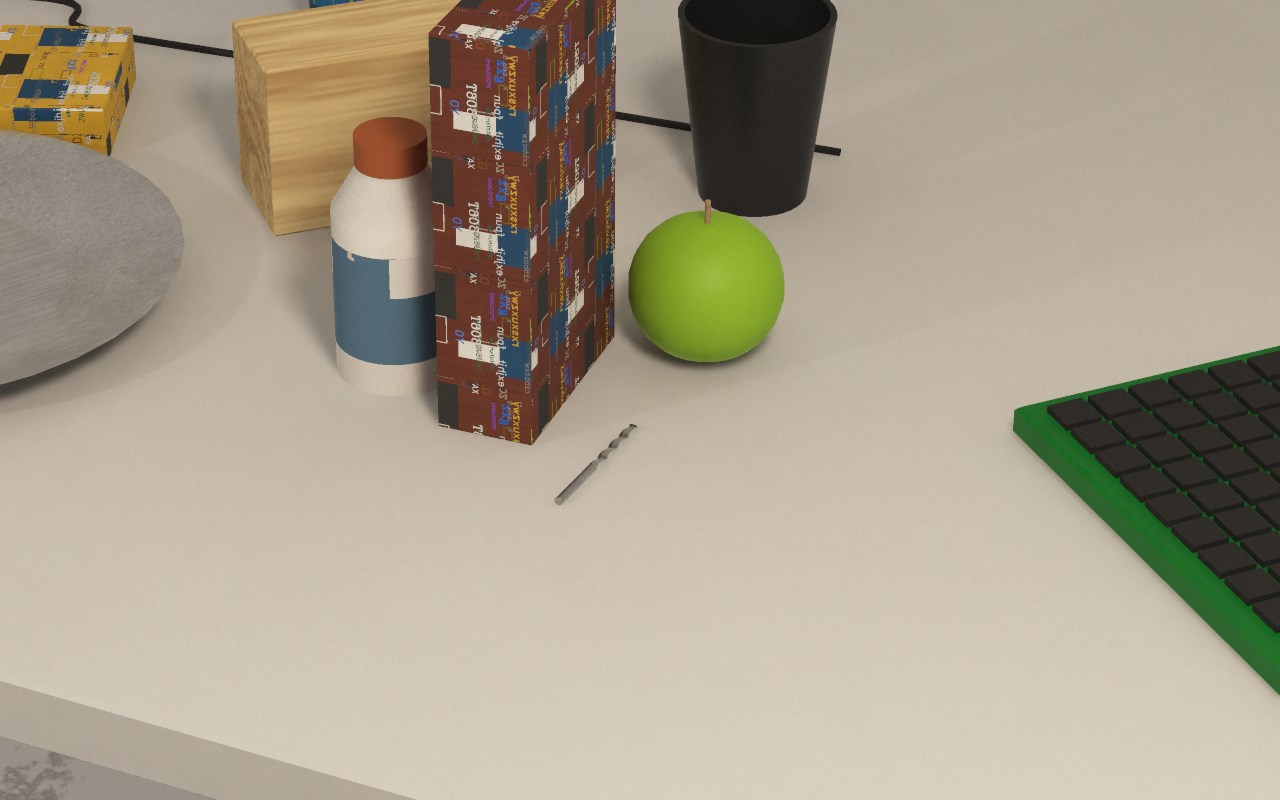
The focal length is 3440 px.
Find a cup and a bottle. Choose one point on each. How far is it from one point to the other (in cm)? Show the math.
Cup: pixel (755, 98), depth ~ 152.0 cm
Bottle: pixel (385, 262), depth ~ 139.1 cm
Gap across the image ~ 17.2 cm
Depth gap = 152.0 - 139.1 = 12.9 cm
Distance = sqrt(gap across the image**2 + depth gap**2) = sqrt(17.2**2 + 12.9**2) = 21.5 cm
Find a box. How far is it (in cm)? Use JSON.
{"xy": [521, 207], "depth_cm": 133.6}
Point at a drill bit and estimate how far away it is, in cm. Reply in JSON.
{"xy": [592, 467], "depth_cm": 137.3}
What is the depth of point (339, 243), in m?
1.399
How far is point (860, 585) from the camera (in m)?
1.310
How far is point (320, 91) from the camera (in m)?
1.510
